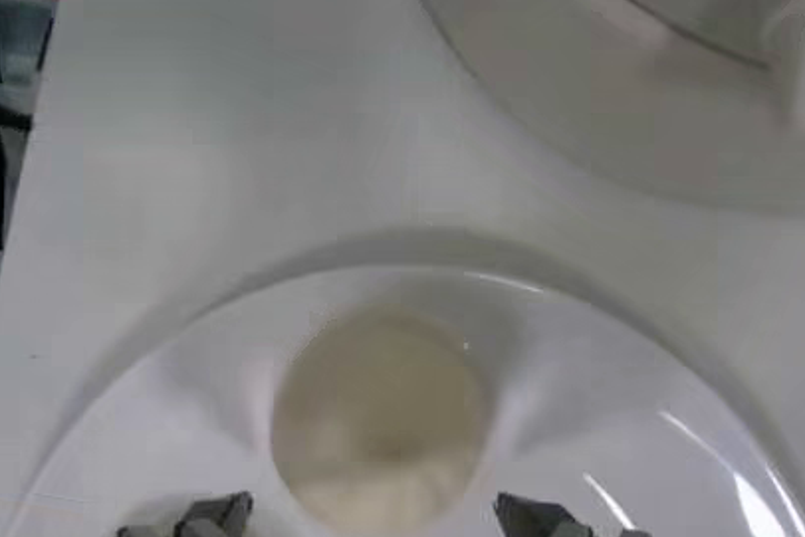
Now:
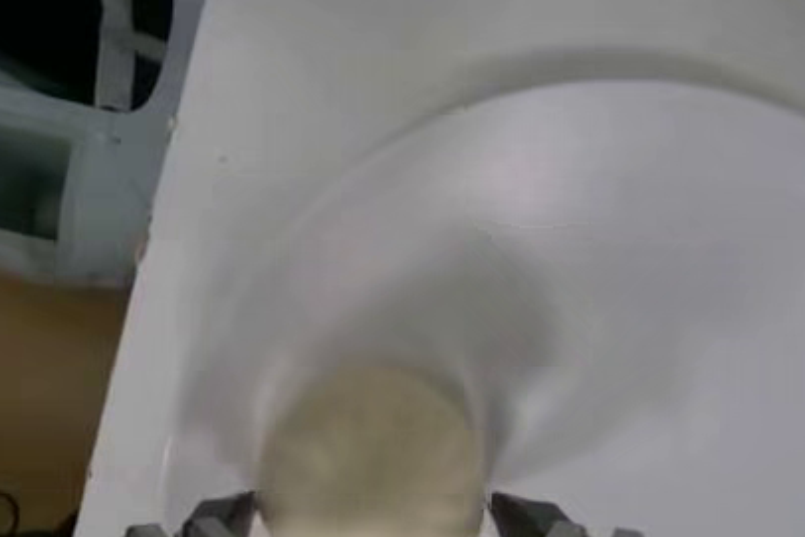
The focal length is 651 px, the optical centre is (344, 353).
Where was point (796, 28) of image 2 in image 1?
[536, 194]
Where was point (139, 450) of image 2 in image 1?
out of view
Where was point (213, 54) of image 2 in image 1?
[20, 259]
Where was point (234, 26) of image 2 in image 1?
[39, 232]
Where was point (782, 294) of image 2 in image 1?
[549, 434]
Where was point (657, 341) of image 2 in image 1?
[445, 489]
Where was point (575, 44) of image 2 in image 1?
[346, 223]
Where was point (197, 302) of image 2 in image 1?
[15, 491]
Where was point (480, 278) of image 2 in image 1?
[274, 447]
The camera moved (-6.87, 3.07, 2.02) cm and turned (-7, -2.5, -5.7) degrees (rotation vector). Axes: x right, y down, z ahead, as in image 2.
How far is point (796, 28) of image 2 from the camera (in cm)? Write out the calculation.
Match in image 1: (536, 194)
Lens distortion: small
With the camera's turn undone = (536, 194) rotated by (7, 2.5, 5.7) degrees = (595, 126)
Shift in x = 595 − 796 = -201 px
Pixels from centre = 595 − 344 = 251 px
Depth = (focal length × move right − pixels from centre × move ahead) ÷ shift = (651 × (-6.87) − 251 × 2.02) ÷ (-201) = (-4472.37 − 507.02) ÷ (-201) = -4979.39 ÷ (-201) = 24.8 cm
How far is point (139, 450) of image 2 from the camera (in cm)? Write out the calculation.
Match in image 1: out of view, so can't triangulate
Depth ≈ 25.5 cm
